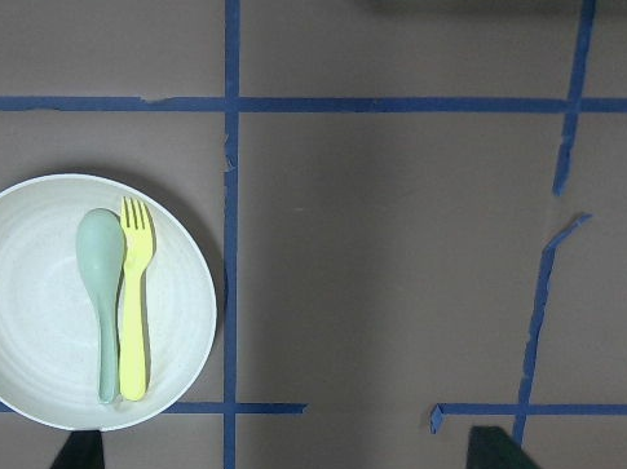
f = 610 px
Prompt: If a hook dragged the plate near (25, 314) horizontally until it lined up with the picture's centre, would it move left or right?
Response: right

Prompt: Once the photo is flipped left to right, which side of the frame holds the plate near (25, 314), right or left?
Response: right

